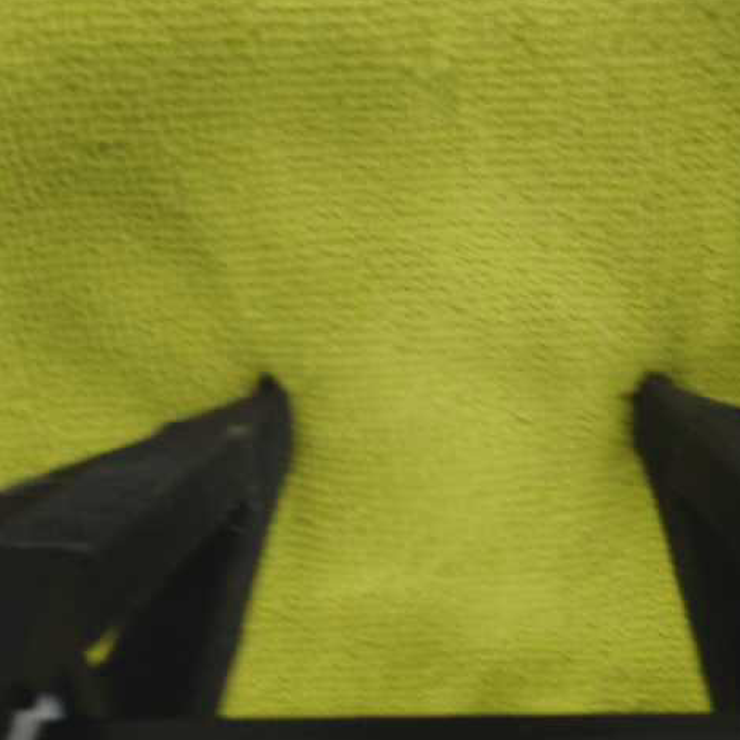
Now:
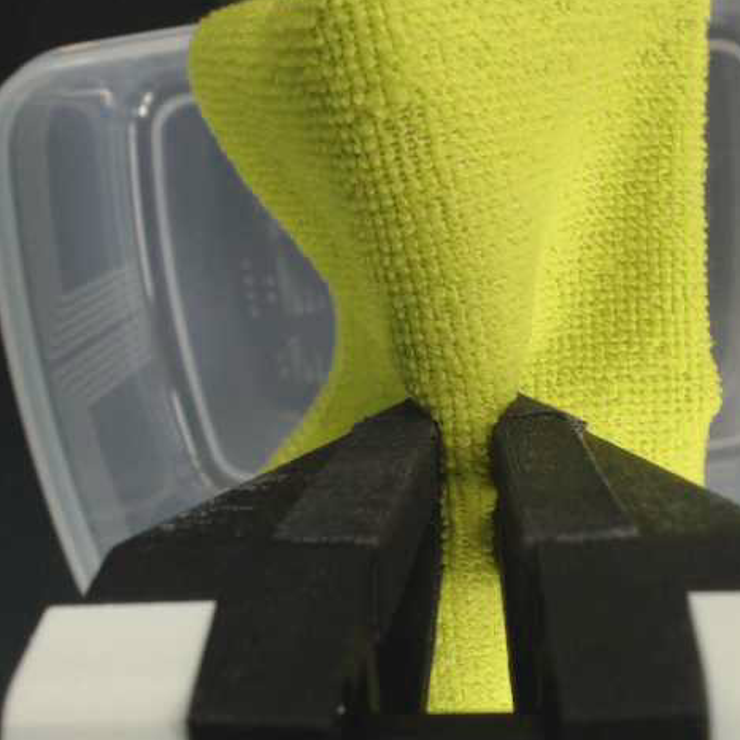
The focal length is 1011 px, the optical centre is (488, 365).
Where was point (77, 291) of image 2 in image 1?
out of view
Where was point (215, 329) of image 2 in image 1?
out of view
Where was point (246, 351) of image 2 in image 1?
out of view
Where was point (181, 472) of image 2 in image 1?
out of view
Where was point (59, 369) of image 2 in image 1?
out of view
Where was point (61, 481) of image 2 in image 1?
out of view
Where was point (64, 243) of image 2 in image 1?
out of view
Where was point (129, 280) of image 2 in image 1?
out of view
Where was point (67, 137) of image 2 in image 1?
out of view
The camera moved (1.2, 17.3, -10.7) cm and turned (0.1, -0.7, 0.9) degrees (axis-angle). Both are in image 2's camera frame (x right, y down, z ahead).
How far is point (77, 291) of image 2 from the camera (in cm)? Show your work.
Match in image 1: out of view, so can't triangulate
Depth by eye ≈ 25.5 cm
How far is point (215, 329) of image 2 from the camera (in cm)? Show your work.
Match in image 1: out of view, so can't triangulate
Depth by eye ≈ 26.7 cm
